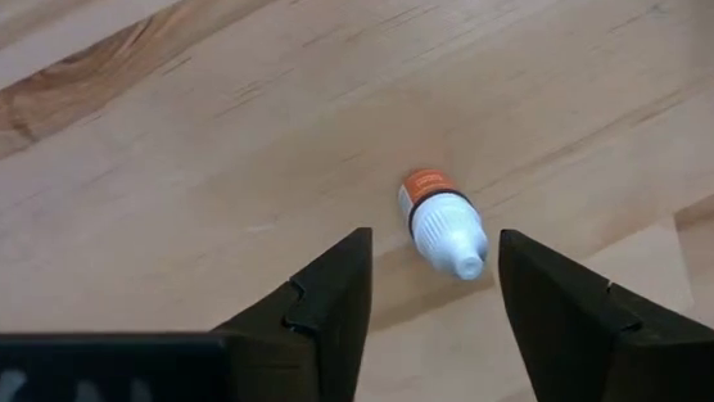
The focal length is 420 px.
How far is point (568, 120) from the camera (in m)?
0.136
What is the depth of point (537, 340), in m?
0.083
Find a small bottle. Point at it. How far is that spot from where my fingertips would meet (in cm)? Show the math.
Where the fingertips would meet: pixel (443, 251), depth ~ 11.0 cm
Small bottle: pixel (441, 213), depth ~ 10.0 cm
Forward = object depth - fingertip depth = 10.0 - 11.0 = -1.0 cm
Right of the fingertips ~ -0.2 cm
Down from the fingertips ~ -1.1 cm
Total distance = sqrt(forward**2 + right**2 + down**2) = sqrt((-1.0)**2 + (-0.2)**2 + (-1.1)**2) = 1.5 cm
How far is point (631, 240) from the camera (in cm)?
15.4
